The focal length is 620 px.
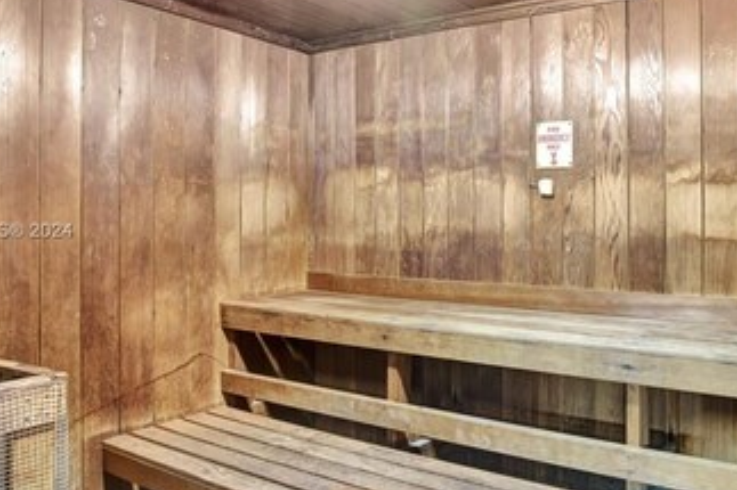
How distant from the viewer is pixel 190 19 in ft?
9.81

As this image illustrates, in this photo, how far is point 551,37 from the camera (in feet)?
8.37

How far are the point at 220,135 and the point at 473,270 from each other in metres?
1.34

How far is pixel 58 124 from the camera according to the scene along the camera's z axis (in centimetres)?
264

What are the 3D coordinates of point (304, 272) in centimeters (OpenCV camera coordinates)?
(-30, 14, 351)

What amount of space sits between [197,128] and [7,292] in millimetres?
982

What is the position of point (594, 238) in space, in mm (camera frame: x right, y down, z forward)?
(939, -29, 2440)

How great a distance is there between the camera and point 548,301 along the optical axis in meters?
2.56

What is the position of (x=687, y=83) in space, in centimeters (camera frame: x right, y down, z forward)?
(122, -62, 216)

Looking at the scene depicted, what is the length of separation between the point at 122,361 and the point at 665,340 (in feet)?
7.04

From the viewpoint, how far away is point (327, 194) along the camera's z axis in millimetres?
3426

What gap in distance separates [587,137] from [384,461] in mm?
1483

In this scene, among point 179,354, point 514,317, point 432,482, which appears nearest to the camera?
point 432,482

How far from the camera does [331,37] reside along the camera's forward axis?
3340mm

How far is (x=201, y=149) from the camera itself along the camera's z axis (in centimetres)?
306

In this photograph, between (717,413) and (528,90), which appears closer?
(717,413)

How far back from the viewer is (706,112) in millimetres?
2113

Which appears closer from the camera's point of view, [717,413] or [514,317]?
[717,413]

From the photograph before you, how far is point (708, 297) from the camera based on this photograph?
211 cm

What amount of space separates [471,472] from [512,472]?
70cm

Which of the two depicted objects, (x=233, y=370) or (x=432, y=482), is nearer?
(x=432, y=482)

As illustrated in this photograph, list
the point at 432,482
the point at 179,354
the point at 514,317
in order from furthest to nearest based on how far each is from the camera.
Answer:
the point at 179,354
the point at 514,317
the point at 432,482

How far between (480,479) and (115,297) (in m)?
1.66
